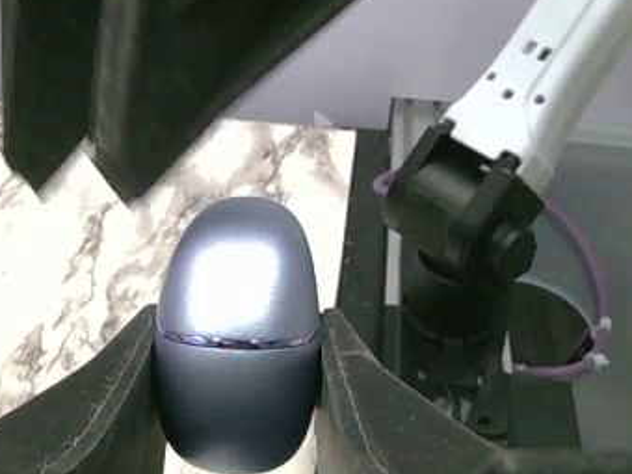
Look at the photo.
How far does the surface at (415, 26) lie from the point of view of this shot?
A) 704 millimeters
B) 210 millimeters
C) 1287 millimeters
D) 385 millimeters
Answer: A
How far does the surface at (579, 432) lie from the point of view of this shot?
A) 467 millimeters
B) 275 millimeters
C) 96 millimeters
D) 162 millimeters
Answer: A
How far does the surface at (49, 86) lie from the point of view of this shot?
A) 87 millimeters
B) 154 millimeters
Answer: B
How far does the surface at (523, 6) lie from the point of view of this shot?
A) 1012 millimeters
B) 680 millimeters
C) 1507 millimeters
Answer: B
